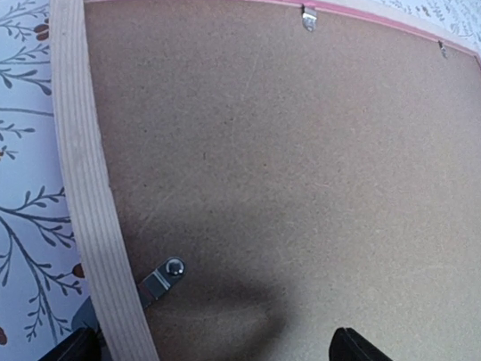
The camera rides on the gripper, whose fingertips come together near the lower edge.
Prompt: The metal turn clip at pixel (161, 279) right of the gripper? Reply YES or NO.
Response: NO

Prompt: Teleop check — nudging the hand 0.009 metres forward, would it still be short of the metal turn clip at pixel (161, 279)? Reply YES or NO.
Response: YES

